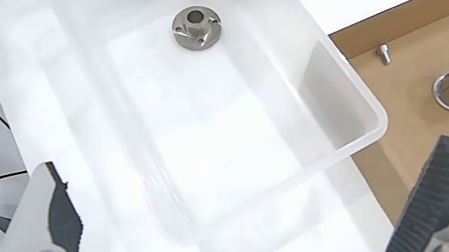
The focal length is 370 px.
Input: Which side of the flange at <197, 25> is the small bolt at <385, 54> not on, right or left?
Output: Left.
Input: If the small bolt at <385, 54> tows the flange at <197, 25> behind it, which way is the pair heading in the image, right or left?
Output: Right.
